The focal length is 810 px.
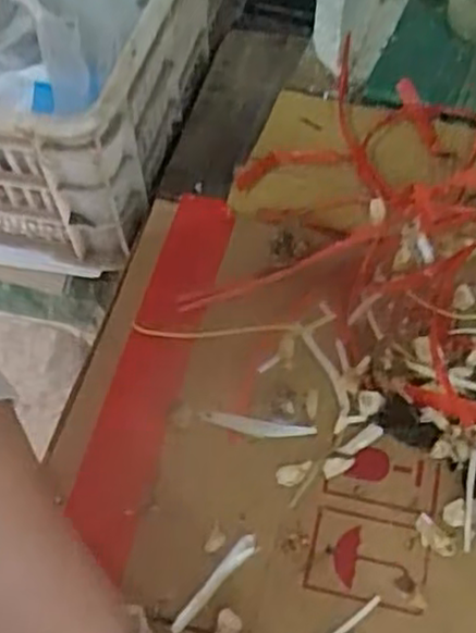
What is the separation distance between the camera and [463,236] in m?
0.64

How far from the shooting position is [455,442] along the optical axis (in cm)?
52.3

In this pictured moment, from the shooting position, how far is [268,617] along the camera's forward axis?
47.7 centimetres

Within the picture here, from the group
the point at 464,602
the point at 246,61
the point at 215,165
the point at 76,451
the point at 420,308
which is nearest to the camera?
the point at 464,602

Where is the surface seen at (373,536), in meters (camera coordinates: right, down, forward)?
(0.084, 0.137, 0.501)

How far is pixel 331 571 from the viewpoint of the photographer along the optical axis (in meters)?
0.49

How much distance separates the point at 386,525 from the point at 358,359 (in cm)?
11.5

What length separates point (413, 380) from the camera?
1.792 feet

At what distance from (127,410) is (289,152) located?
283mm

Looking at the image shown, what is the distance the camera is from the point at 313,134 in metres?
0.73

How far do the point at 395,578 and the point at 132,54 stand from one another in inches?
16.19

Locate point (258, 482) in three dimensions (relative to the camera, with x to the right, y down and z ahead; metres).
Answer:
(0.014, 0.106, 0.518)

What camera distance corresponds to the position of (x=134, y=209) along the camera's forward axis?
0.67 metres

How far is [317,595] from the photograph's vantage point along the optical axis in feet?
1.59

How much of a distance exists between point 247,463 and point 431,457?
0.12 meters

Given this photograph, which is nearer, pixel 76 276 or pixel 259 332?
pixel 259 332

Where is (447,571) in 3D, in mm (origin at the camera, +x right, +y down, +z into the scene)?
(127, 154, 486)

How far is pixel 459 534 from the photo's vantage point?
0.49 m

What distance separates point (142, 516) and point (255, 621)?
0.09 meters

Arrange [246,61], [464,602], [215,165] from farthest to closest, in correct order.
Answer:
[246,61] → [215,165] → [464,602]

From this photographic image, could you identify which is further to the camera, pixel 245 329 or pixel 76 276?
pixel 76 276

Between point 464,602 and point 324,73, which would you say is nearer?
point 464,602

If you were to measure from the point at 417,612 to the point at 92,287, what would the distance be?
0.40m
